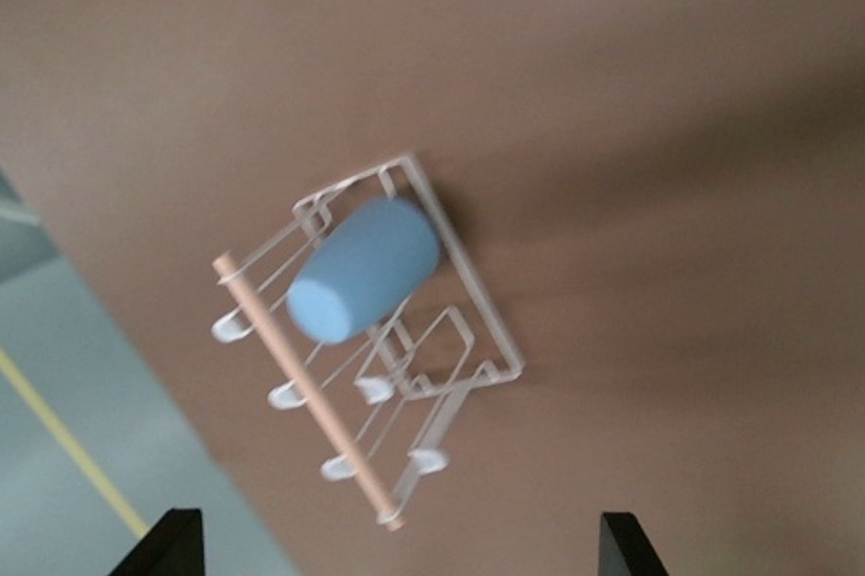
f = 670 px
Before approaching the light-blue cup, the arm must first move four centimetres to the left and five centimetres up.
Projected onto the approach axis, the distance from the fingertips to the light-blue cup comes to thirty-four centimetres.
